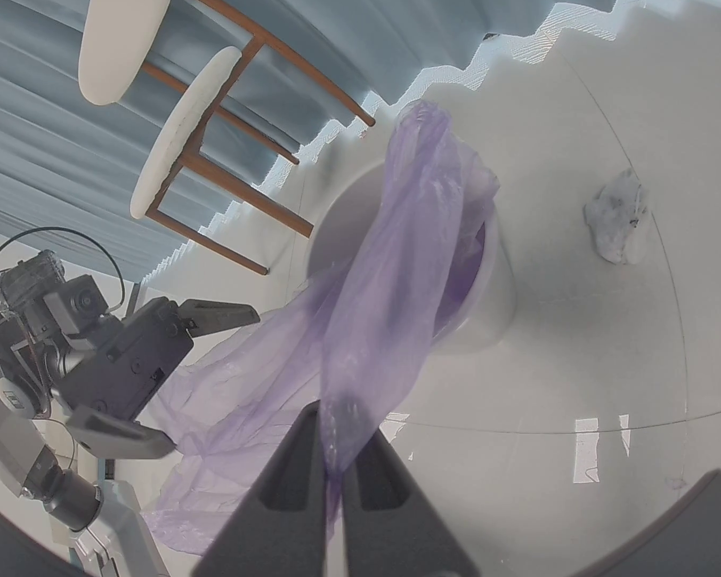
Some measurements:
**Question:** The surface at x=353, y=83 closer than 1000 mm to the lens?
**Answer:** Yes

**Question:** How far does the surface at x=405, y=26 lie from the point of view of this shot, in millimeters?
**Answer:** Around 472 mm.

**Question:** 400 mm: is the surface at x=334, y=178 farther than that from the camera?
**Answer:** Yes

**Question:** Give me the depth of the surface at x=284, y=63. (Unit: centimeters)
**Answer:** Roughly 53.3 cm.

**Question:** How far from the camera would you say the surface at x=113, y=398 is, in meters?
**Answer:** Estimated at 0.126 m.

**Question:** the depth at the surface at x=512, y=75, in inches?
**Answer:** 18.1 in from the camera.

